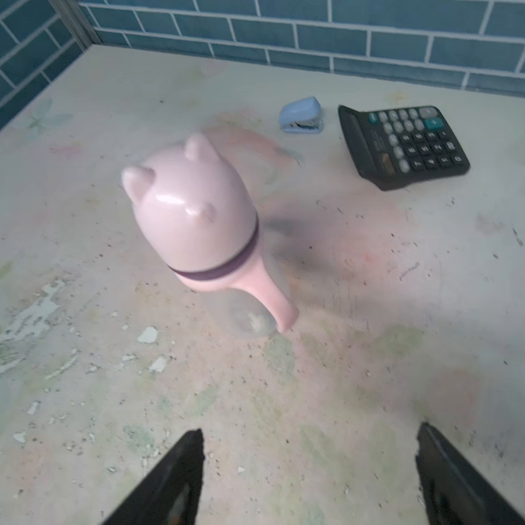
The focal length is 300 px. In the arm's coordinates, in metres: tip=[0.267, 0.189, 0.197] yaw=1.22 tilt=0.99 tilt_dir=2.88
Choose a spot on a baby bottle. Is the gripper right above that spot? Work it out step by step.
Baby bottle: at (197, 218)
Going straight down, the gripper lands at: (332, 449)
Offset right in the image ≈ -0.059 m
Offset up in the image ≈ 0.099 m
Image right, in the arm's axes = (cos(yaw), sin(yaw)) = (cos(1.22), sin(1.22)) = (0.344, 0.939)
Image up, in the arm's axes = (-sin(yaw), cos(yaw)) = (-0.939, 0.344)
Move = offset right × image right + offset up × image up = -0.059 × (0.344, 0.939) + 0.099 × (-0.939, 0.344) = (-0.113, -0.021) m
Target = tip + move = (0.267, 0.189) + (-0.113, -0.021) = (0.154, 0.168) m
Distance to move = √((-0.113)² + (-0.021)²) = 0.115 m
Lined up (within 0.02 m)? 0.115 ≥ 0.02, so no
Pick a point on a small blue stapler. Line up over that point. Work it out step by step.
Small blue stapler: at (301, 116)
Going straight down, the gripper lands at: (332, 449)
Offset right in the image ≈ -0.023 m
Offset up in the image ≈ 0.380 m
Image right, in the arm's axes = (cos(yaw), sin(yaw)) = (cos(1.22), sin(1.22)) = (0.344, 0.939)
Image up, in the arm's axes = (-sin(yaw), cos(yaw)) = (-0.939, 0.344)
Move = offset right × image right + offset up × image up = -0.023 × (0.344, 0.939) + 0.380 × (-0.939, 0.344) = (-0.365, 0.109) m
Target = tip + move = (0.267, 0.189) + (-0.365, 0.109) = (-0.098, 0.298) m
Distance to move = √((-0.365)² + 0.109²) = 0.381 m
Lined up before the move (within 0.02 m)? 0.381 ≥ 0.02, so no
